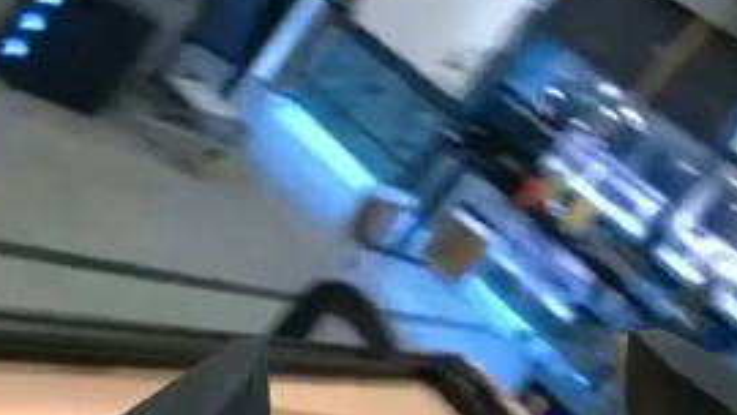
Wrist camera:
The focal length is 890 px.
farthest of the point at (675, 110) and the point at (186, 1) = the point at (675, 110)
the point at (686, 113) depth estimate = 14.6 ft
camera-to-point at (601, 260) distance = 13.9 ft
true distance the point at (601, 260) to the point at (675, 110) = 2.9 ft
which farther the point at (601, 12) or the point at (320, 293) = the point at (601, 12)
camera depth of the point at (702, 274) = 14.0 ft
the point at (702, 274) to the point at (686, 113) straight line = 2.7 ft
